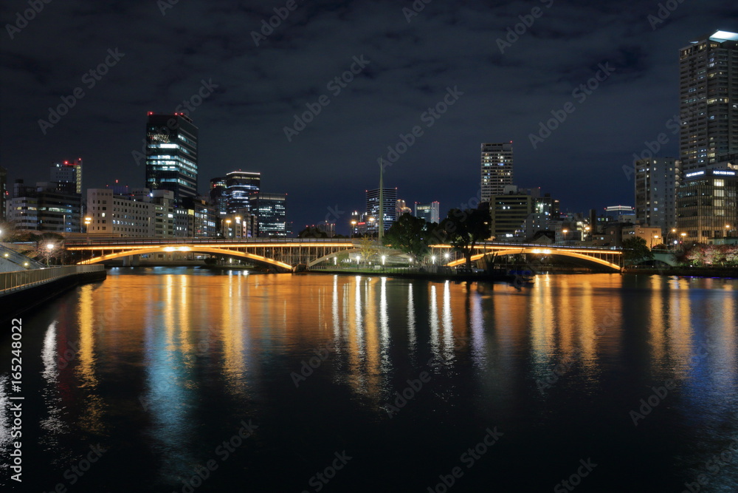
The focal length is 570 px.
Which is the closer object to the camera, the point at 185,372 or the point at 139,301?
the point at 185,372

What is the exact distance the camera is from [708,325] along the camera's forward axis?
25125 millimetres

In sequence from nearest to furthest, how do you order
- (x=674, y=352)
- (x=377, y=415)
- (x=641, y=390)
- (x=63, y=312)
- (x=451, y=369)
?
(x=377, y=415)
(x=641, y=390)
(x=451, y=369)
(x=674, y=352)
(x=63, y=312)

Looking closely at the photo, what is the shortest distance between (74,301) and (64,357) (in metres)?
24.3

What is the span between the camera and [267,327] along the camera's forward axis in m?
23.7

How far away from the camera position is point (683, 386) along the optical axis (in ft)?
42.4

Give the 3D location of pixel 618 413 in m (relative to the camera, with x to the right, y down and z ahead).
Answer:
(4.68, 3.13, 10.73)

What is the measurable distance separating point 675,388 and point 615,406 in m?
2.47

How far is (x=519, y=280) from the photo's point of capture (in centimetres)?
7225

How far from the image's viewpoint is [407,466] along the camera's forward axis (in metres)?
8.18

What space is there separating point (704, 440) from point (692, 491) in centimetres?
206

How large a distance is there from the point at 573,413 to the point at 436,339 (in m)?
9.49

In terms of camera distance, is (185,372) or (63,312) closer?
(185,372)

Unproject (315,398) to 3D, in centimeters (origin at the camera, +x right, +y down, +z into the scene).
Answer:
(-110, 311, 1179)

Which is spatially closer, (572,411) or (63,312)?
(572,411)

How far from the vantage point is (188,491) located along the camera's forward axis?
24.6 feet

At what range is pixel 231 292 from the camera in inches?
1929

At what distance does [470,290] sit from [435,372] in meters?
38.7

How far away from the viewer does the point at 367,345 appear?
1862 centimetres

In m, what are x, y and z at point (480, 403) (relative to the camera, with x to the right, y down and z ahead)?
(2.21, 3.10, 11.30)

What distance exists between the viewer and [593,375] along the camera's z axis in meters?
14.0

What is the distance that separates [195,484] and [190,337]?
525 inches

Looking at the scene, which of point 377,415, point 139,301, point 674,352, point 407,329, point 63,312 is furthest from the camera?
point 139,301
